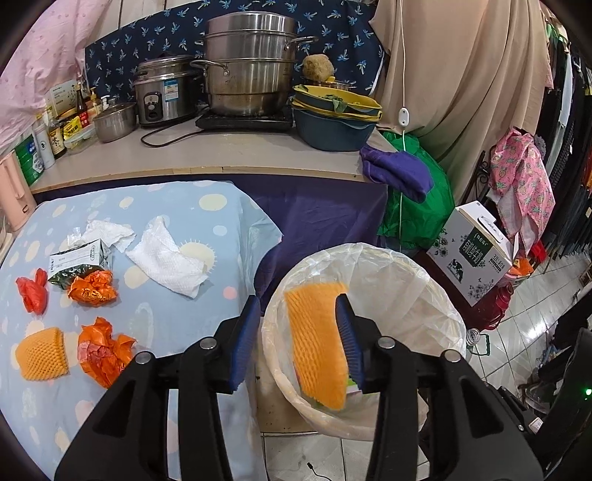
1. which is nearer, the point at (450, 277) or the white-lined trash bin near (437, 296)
white-lined trash bin near (437, 296)
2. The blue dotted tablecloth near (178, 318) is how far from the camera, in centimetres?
23.7
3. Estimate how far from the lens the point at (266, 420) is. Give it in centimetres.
32.9
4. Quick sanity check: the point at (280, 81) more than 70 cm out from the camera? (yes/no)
No
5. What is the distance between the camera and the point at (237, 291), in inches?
11.2
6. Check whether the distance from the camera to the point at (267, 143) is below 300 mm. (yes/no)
No
